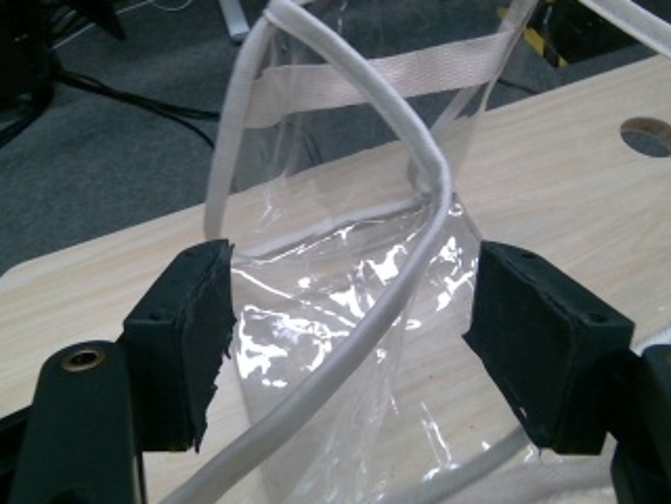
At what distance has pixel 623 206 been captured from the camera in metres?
0.366

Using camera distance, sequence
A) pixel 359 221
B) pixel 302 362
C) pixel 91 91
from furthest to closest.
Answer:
1. pixel 91 91
2. pixel 359 221
3. pixel 302 362

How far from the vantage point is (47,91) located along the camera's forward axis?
1.389 meters

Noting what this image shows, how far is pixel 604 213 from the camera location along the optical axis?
363 mm

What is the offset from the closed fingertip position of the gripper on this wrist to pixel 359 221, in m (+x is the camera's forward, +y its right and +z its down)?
(0.246, 0.014, -0.032)

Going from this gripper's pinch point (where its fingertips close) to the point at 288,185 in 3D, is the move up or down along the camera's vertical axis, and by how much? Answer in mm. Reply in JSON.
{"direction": "up", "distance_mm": 63}

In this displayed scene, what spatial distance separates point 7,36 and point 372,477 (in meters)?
1.462

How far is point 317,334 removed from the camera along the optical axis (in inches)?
12.24

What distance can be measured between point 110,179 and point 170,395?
1311 millimetres

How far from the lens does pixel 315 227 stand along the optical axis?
35.7cm

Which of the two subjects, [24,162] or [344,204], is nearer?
[344,204]

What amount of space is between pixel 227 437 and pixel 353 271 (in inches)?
5.54

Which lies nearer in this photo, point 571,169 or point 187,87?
point 571,169

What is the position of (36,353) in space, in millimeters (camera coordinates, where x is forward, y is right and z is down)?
(305, -208, 71)

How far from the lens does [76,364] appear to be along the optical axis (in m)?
0.064

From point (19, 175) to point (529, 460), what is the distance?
143.2 centimetres

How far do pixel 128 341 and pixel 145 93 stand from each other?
155.0 centimetres

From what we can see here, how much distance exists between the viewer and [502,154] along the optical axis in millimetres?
398

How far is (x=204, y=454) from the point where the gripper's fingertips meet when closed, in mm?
212

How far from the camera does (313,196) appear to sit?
0.376 m

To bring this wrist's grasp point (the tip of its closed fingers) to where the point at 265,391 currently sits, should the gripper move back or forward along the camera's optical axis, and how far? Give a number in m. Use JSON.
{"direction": "forward", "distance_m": 0.177}

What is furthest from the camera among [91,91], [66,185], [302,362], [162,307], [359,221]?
[91,91]

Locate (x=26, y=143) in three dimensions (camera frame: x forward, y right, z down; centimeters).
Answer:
(130.1, -91.9, -32.1)

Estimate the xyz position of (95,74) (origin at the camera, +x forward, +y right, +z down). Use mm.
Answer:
(1470, -799, -590)

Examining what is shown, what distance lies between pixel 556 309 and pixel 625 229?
33.5 centimetres

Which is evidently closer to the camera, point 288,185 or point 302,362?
point 302,362

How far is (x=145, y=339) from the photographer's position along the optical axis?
0.069 m
